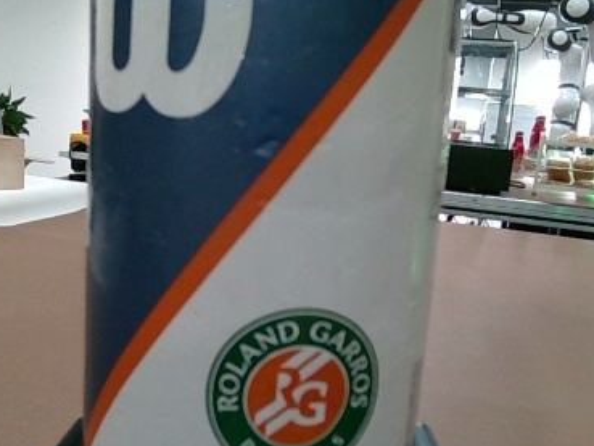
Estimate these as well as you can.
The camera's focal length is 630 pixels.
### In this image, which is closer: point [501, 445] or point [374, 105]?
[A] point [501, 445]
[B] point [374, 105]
[B]

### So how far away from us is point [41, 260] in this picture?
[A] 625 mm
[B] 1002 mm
[A]

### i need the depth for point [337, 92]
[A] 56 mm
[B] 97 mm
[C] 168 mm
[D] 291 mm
[B]

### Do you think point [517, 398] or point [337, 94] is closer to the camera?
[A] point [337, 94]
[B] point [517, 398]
[A]

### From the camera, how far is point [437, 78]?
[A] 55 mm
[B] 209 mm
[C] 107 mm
[C]

